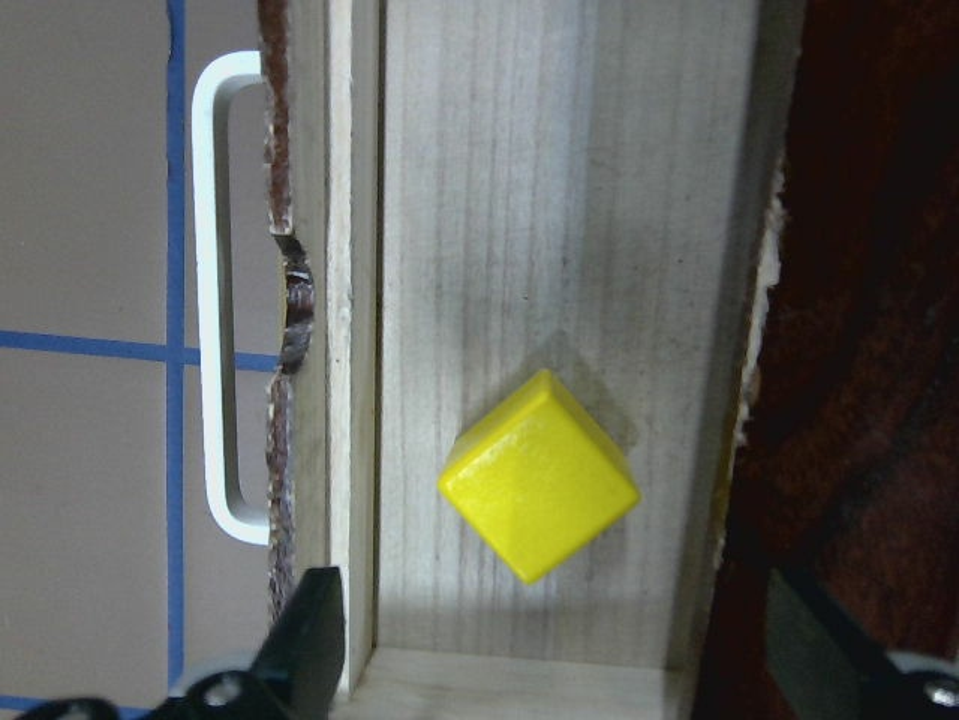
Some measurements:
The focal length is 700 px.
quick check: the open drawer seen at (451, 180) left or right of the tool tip Left.
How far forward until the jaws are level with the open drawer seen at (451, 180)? 115 mm.
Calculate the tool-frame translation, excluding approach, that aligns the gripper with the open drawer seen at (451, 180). Left 29 mm / up 81 mm.
